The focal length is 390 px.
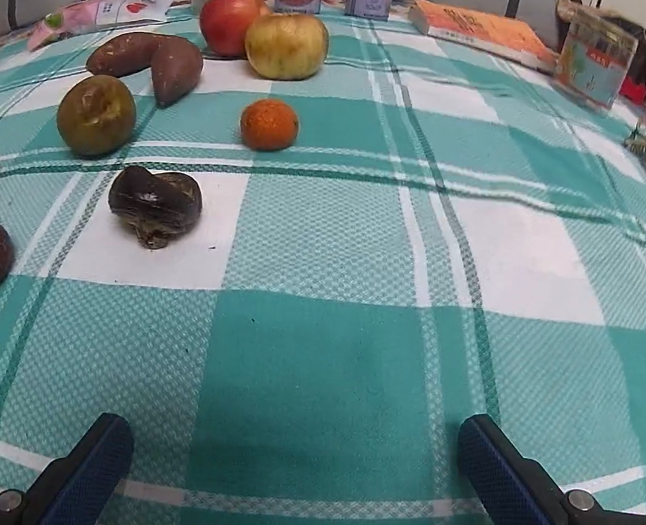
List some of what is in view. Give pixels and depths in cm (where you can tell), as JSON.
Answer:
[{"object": "small box", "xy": [595, 58]}, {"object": "book", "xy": [482, 30], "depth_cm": 44.8}]

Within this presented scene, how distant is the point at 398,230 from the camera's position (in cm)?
17.2

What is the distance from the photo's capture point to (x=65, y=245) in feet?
0.480

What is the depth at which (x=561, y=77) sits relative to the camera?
0.391 m

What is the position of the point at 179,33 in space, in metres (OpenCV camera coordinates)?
(-0.157, -0.270, 0.365)

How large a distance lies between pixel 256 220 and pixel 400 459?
0.371 ft

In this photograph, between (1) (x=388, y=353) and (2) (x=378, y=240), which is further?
(2) (x=378, y=240)

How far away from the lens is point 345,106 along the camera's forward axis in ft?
0.825

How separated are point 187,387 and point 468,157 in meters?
0.207

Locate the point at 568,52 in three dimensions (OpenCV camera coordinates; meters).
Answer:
(0.314, -0.275, 0.360)

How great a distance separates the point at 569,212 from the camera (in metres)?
0.206

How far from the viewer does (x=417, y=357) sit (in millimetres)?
129

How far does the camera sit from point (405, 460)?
0.343 ft

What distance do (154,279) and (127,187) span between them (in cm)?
3.9

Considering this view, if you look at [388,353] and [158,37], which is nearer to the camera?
[388,353]

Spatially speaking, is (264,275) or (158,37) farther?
(158,37)

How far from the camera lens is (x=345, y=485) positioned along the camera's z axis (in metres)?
0.098

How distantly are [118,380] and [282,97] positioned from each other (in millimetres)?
214
